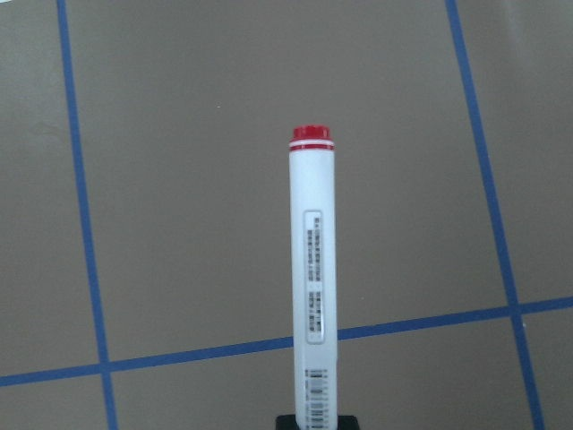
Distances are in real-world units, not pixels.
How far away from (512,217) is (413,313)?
5.32 inches

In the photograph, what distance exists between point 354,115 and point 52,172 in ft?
1.07

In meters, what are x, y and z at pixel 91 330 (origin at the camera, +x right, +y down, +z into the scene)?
(-0.203, 0.118, 0.432)

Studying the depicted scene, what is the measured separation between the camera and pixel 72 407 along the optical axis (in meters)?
0.43

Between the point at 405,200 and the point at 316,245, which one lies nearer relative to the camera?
the point at 316,245

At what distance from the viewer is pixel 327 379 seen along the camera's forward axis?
13.2 centimetres

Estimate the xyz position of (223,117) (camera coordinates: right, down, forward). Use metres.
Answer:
(-0.066, -0.103, 0.433)

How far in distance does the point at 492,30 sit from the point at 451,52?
0.153 feet

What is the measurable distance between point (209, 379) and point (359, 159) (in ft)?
0.88

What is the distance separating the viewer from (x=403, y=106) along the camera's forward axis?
0.42 metres

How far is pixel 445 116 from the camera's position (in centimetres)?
41.6

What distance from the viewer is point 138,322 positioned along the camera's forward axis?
42.8cm

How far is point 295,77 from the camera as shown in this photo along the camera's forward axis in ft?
1.41

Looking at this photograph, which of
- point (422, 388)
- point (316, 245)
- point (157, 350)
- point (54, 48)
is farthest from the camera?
point (54, 48)

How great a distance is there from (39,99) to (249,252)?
0.28m

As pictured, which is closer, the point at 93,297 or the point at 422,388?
the point at 422,388

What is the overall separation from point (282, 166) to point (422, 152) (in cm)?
14.0

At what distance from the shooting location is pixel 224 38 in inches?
17.28

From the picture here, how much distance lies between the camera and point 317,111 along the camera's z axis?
427mm

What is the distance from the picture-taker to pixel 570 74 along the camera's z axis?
16.13 inches

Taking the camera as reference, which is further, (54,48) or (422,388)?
(54,48)

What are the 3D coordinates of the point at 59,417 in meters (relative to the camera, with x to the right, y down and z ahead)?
(-0.236, 0.208, 0.430)

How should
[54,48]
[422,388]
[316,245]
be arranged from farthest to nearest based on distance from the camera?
[54,48] → [422,388] → [316,245]
